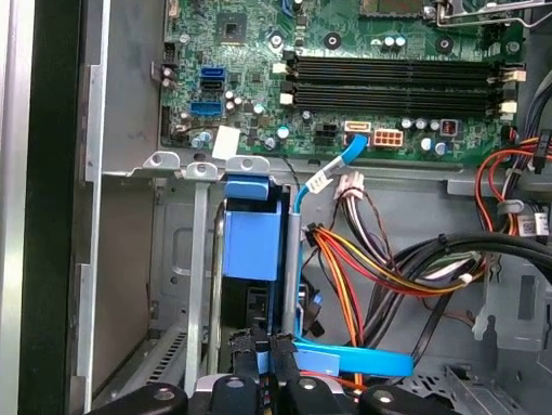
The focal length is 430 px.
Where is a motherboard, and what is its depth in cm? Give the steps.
Location: (310, 39)
Edge pixels: (166, 32), (523, 46)
Size in the image = √((523 - 166)² + (46 - 32)²) = 357 px
Real size ≈ 24.6 cm
Depth = focal length · real size / size in the image = 430 · 24.6 / 357 = 29.6 cm
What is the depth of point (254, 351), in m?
0.144
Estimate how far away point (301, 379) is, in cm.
11.6
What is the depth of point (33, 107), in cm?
16.2
